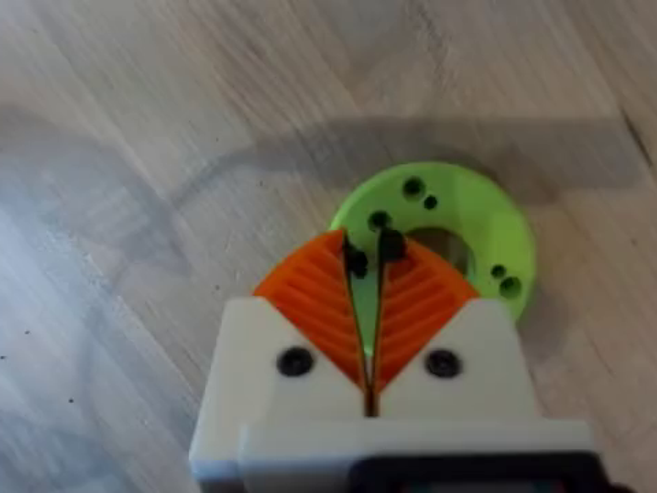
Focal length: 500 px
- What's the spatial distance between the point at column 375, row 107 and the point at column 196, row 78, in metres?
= 0.080
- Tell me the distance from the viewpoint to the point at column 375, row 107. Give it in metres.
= 0.223
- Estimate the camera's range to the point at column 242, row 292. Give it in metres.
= 0.239
